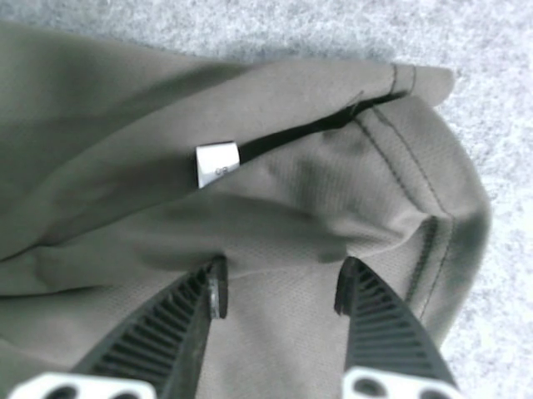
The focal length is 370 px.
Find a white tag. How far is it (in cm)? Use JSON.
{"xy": [216, 165], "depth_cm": 13.1}
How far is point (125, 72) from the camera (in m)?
0.132
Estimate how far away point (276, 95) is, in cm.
12.9
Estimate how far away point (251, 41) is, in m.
0.144
